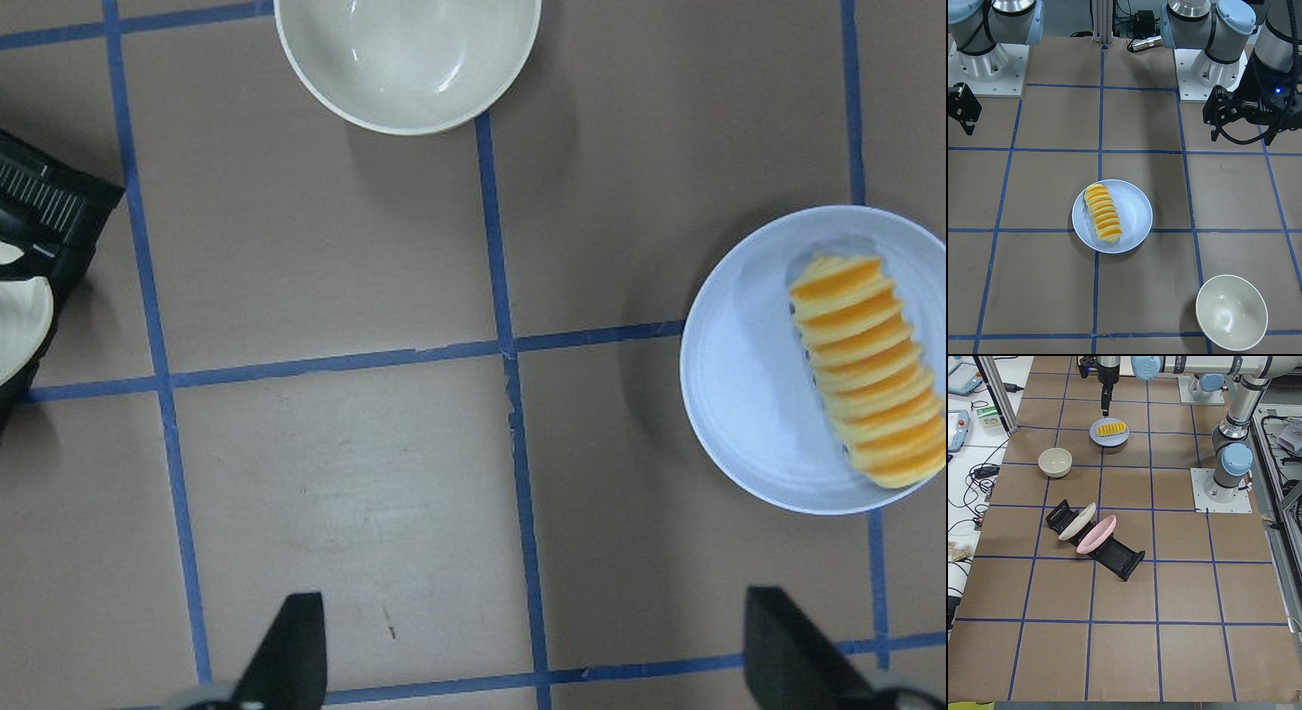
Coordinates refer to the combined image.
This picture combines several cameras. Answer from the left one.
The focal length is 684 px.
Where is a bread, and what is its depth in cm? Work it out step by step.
Location: (870, 372)
Edge pixels: (822, 255), (918, 479)
Size in the image = √((918 − 822)² + (479 − 255)²) = 244 px
Real size ≈ 15.6 cm
Distance from the camera = focal length × real size ÷ size in the image = 684 × 15.6 ÷ 244 = 43.7 cm
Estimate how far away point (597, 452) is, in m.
0.47
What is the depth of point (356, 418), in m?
0.47
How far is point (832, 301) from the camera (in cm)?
42.5
